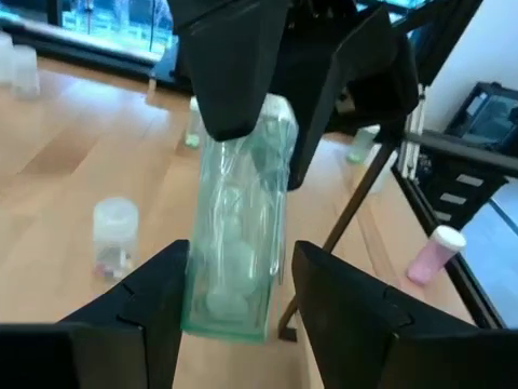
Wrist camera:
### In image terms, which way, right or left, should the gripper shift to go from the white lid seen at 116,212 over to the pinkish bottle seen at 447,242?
right

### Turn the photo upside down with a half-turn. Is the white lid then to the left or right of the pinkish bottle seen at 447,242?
right

